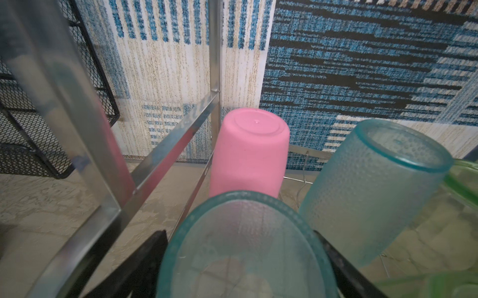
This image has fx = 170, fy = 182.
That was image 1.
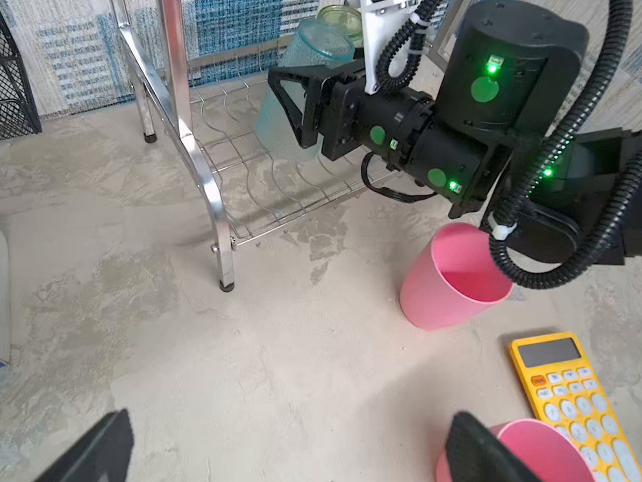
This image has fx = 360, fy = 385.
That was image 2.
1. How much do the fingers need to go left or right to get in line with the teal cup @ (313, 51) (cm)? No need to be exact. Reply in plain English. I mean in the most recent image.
The left/right gap between the gripper fingers and the teal cup @ (313, 51) measures 3 centimetres to the right.
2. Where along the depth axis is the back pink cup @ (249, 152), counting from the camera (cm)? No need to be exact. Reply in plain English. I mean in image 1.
From the lens, the back pink cup @ (249, 152) is about 13 centimetres away.
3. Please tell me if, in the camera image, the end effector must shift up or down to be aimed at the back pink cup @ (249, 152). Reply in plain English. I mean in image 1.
For the jaws to point directly at the back pink cup @ (249, 152), the camera frame direction is up.
